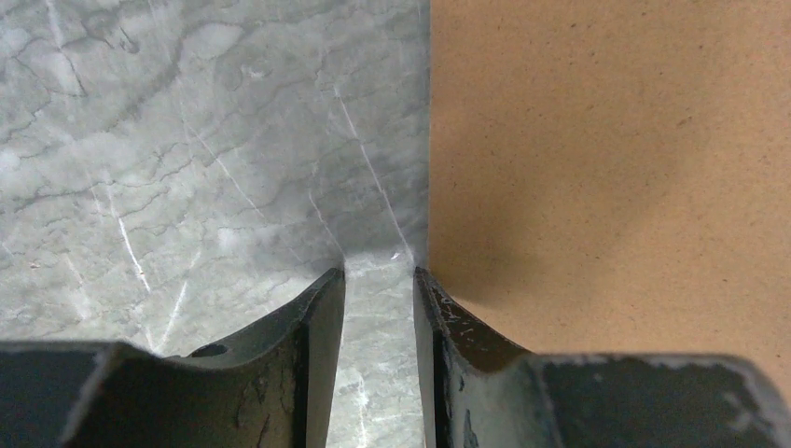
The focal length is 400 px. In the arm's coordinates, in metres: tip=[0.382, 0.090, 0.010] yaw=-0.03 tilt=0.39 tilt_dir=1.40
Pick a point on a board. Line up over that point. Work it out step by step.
Board: pixel (606, 140)
Where the gripper would land: (377, 270)
Offset right in the image ~ 0.075 m
Offset up in the image ~ 0.050 m
Image right, in the arm's axes = (cos(yaw), sin(yaw)) = (cos(-0.03), sin(-0.03)) = (1.000, -0.030)
Image up, in the arm's axes = (-sin(yaw), cos(yaw)) = (0.030, 1.000)
Move = offset right * image right + offset up * image up = 0.075 * (1.000, -0.030) + 0.050 * (0.030, 1.000) = (0.076, 0.048) m
Target = tip + move = (0.382, 0.090) + (0.076, 0.048) = (0.458, 0.138) m
Length of the move = sqrt(0.076**2 + 0.048**2) = 0.090 m
Lined up already (within 0.02 m)? 0.090 >= 0.02, so no
